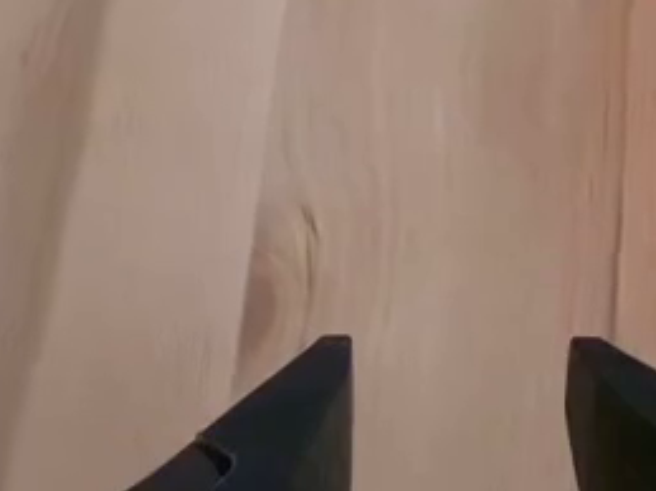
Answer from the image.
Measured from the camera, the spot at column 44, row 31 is 19.5 cm away.
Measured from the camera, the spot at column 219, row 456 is 7.3 cm away.
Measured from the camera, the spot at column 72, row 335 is 18.5 cm away.
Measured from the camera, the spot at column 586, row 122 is 21.0 cm away.
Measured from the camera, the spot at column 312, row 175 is 19.8 cm away.
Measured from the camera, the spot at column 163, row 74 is 19.8 cm away.
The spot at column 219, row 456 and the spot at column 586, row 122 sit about 16.5 cm from each other.
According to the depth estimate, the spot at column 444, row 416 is 19.3 cm from the camera.
